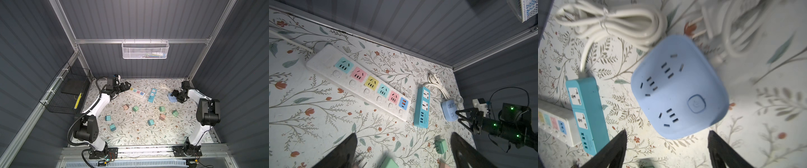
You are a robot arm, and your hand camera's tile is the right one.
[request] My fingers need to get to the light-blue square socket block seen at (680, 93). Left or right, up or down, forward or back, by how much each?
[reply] The three-part move needed to put the fingertips on the light-blue square socket block seen at (680, 93) is 1.5 centimeters right, 3.2 centimeters up and 2.3 centimeters forward.
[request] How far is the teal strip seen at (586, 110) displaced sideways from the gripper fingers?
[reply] The horizontal offset in the image from the tool tip to the teal strip seen at (586, 110) is 15.7 centimeters left.
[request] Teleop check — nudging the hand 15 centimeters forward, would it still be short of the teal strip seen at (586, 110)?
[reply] No
